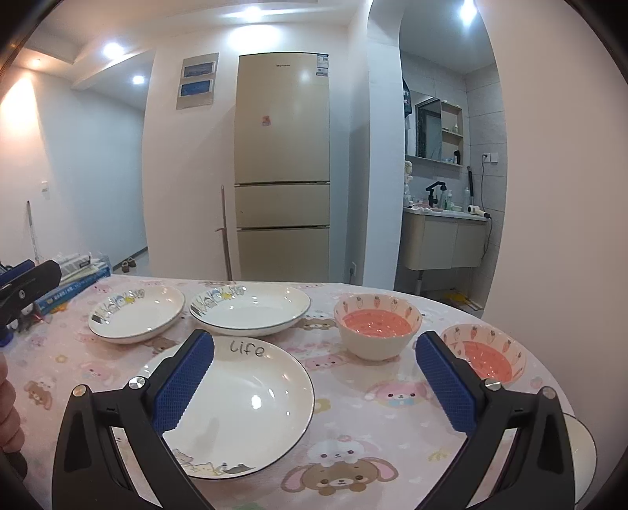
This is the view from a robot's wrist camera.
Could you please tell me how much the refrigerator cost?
Sorry, the photo can't show that.
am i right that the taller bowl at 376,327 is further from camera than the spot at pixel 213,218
no
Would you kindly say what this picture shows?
The picture shows a gripper above a table set with plates and bowls in a home, with a refrigerator and a bathroom sink in the background.
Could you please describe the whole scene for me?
A gripper with two dark arms and blue pads reaches over a table covered with a cartoon-animal tablecloth, which holds white plates and pink-patterned bowls. Behind the table, a tall beige refrigerator stands against a white wall. To the right, an opening leads to a bathroom area with a sink and a mirror cabinet.
